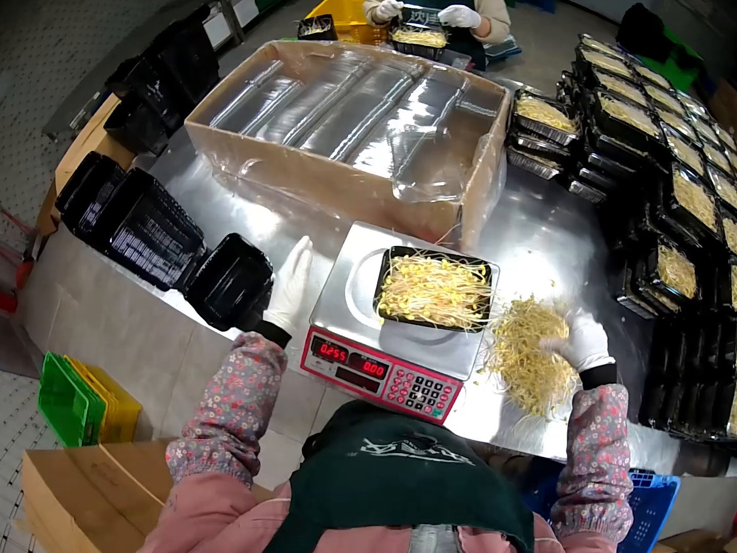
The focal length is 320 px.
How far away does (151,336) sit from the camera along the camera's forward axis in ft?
4.896

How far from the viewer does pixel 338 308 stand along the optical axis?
0.561 metres

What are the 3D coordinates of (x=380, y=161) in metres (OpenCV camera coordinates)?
(0.023, -0.216, 0.569)

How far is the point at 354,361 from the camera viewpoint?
1.851ft

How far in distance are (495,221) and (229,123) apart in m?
0.708

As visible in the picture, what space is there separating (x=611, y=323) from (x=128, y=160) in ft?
5.424

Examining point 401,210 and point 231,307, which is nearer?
point 401,210

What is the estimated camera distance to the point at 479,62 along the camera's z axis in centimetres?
100.8

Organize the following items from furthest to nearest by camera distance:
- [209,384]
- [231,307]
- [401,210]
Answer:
[231,307] → [401,210] → [209,384]

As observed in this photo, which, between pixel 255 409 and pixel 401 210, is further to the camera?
pixel 401 210

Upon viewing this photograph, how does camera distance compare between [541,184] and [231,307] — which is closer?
[231,307]

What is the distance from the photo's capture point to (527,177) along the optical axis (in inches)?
30.31

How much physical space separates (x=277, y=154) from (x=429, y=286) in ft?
1.341

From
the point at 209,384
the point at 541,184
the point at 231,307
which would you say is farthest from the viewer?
the point at 541,184

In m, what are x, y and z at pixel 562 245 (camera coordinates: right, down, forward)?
(0.495, -0.081, 0.697)

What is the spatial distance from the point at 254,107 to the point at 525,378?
2.978 ft

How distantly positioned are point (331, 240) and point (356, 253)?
0.187 m

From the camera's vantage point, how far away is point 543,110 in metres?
0.586

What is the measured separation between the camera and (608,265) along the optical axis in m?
0.658

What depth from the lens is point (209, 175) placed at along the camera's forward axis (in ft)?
2.791

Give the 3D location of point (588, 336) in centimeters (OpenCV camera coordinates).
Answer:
(33.1, 8.8, 38.6)

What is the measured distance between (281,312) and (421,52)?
0.856 meters

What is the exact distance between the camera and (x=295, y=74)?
856mm
